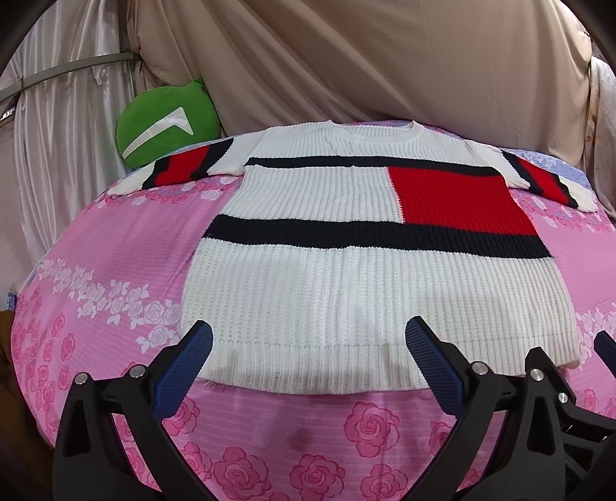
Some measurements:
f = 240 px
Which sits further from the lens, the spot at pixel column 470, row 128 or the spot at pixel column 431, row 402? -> The spot at pixel column 470, row 128
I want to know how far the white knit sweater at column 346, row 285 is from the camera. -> Roughly 17.6 centimetres
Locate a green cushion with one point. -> column 166, row 119
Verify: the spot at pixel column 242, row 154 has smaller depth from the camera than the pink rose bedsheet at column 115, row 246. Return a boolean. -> False
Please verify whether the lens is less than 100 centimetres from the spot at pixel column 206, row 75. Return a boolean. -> True
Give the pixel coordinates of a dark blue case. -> Not in view
